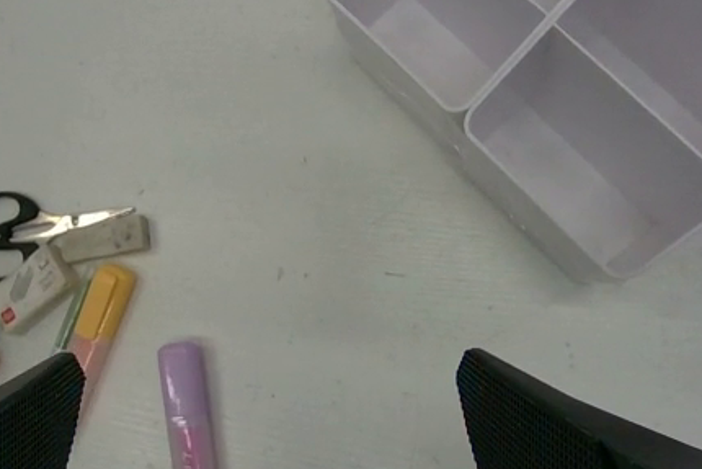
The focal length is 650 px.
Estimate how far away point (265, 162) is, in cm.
37.1
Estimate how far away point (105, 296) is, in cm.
37.2
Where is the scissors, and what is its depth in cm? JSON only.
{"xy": [31, 224], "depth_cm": 40.5}
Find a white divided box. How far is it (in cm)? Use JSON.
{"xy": [591, 18], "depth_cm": 27.5}
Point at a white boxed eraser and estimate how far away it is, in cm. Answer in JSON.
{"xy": [43, 280], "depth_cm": 38.4}
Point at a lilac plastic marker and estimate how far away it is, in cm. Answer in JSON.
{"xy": [182, 361], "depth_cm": 35.6}
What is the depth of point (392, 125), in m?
0.353
